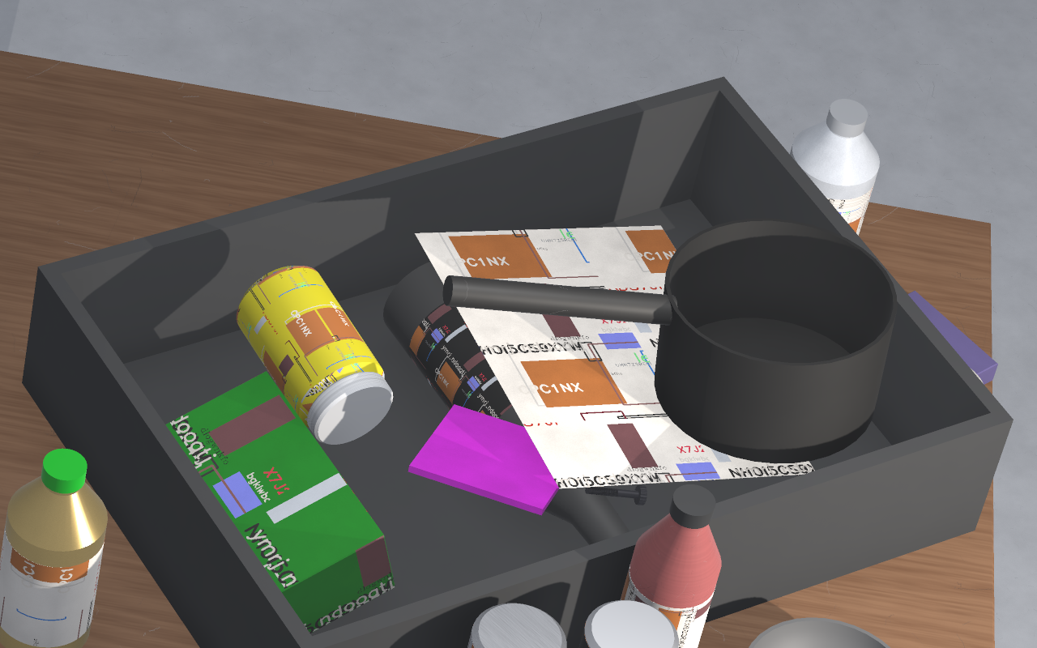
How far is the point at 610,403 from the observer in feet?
11.190

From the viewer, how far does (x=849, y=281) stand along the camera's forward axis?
345.7 centimetres

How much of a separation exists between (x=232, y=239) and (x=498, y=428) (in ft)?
0.812

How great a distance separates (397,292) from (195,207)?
0.686 ft

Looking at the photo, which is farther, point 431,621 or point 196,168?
point 196,168

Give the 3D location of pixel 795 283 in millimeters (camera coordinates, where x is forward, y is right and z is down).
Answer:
(3485, 207, -31)

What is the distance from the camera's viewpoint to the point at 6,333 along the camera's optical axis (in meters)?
3.480

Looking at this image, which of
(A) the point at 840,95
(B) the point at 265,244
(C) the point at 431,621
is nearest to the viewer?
(C) the point at 431,621

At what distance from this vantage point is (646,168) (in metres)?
3.653

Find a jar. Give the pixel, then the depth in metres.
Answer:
[314,354], 3.324 metres

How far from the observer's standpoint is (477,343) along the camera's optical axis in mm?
3429

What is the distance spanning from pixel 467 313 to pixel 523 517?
0.158 metres

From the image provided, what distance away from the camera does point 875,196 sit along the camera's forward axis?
4.960 meters

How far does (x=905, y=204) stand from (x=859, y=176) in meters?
1.362

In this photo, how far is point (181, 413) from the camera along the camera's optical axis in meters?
3.447

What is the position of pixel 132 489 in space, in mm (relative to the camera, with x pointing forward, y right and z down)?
(3320, -275, 118)

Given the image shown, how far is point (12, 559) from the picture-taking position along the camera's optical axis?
3201mm

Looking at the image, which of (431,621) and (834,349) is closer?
(431,621)
